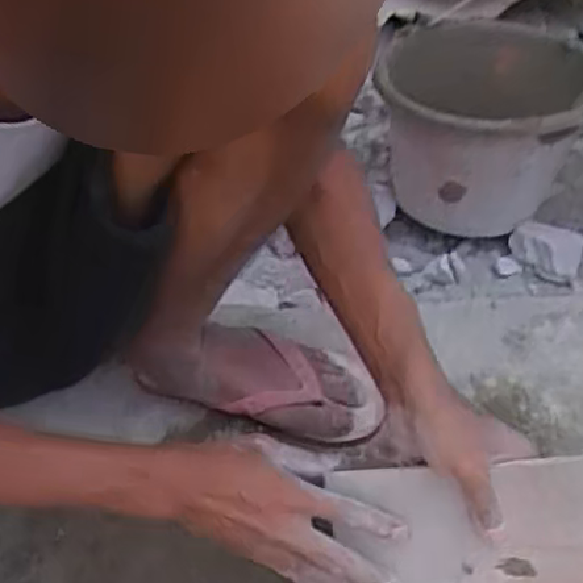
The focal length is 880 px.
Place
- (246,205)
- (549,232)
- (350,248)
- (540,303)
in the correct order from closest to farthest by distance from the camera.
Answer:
(246,205) → (350,248) → (540,303) → (549,232)

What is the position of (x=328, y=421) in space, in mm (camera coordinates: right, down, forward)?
(32, 116, 776)

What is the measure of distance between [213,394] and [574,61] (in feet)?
2.073

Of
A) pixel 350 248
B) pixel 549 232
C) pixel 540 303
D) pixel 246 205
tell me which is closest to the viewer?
pixel 246 205

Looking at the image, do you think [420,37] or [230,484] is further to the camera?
[420,37]

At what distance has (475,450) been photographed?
0.617 m

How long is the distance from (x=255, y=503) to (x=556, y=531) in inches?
8.23

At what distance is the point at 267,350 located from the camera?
80.1 centimetres

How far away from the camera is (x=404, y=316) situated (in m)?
0.670

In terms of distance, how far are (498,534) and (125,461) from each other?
0.269m

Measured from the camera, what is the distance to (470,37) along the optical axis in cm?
109.1

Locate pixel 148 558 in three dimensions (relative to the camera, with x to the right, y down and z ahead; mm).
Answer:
(-139, 259, 824)

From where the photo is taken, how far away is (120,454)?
59.9 centimetres

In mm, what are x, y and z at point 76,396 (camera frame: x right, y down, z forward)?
(-203, 100, 811)

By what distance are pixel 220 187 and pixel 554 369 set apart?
425 millimetres

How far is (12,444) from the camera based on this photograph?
21.68 inches

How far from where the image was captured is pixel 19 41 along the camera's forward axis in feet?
1.517

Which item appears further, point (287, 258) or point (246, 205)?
point (287, 258)

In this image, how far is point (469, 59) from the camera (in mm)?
1106

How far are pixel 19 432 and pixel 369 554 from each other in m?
0.267

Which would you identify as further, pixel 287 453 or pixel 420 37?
pixel 420 37

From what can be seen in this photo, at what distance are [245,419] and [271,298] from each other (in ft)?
0.933

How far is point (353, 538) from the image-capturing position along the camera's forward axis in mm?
629
